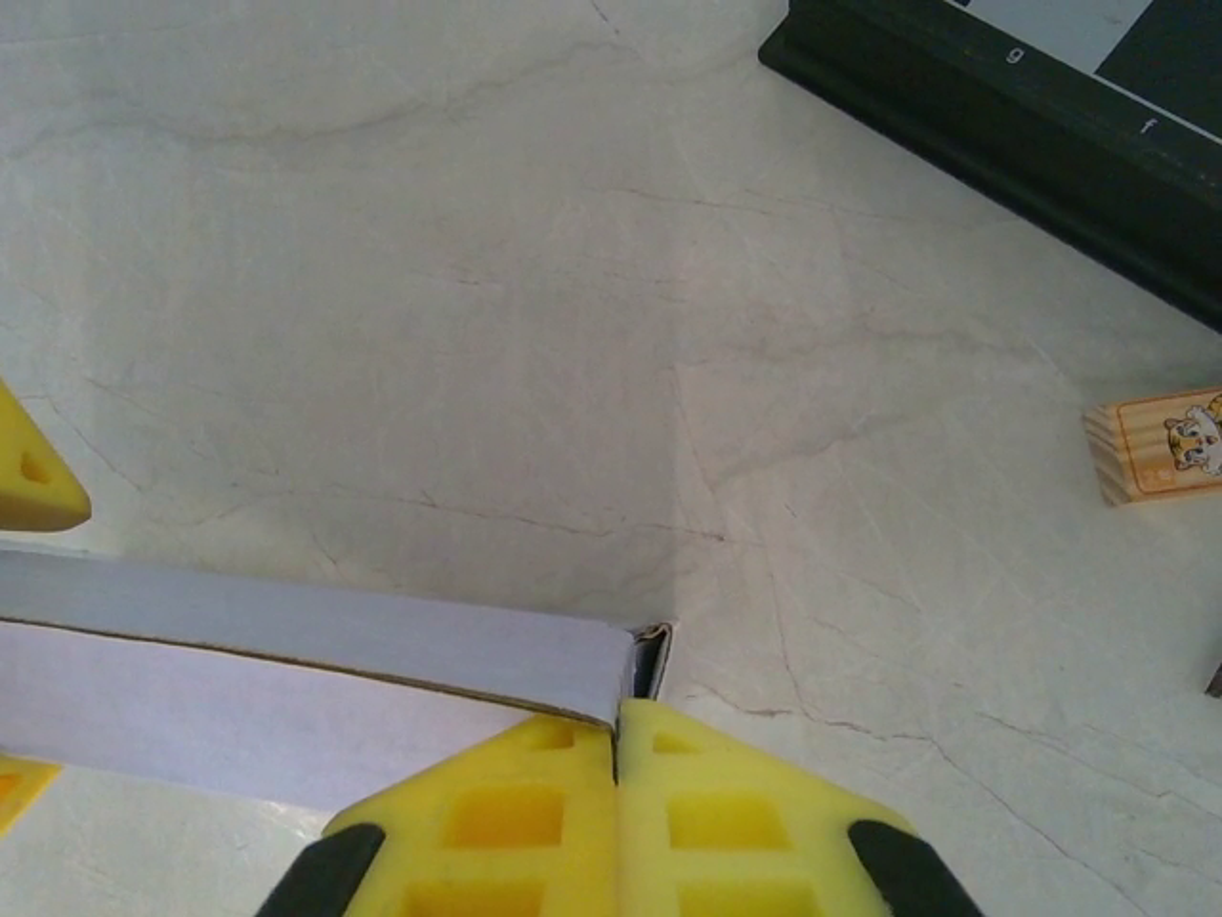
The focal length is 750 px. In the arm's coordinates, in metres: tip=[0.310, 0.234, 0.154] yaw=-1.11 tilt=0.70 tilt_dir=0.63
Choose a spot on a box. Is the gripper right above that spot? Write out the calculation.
Box: at (287, 660)
Going straight down, the gripper lands at: (675, 680)
Offset right in the image ~ -0.038 m
Offset up in the image ~ 0.010 m
Image right, in the arm's axes = (cos(yaw), sin(yaw)) = (cos(-1.11), sin(-1.11)) = (0.445, -0.896)
Image up, in the arm's axes = (-sin(yaw), cos(yaw)) = (0.896, 0.445)
Move = offset right * image right + offset up * image up = -0.038 * (0.445, -0.896) + 0.010 * (0.896, 0.445) = (-0.008, 0.038) m
Goal = tip + move = (0.310, 0.234) + (-0.008, 0.038) = (0.302, 0.272) m
Length of the move = sqrt((-0.008)**2 + 0.038**2) = 0.039 m
Lined up (within 0.02 m)? 0.039 >= 0.02, so no
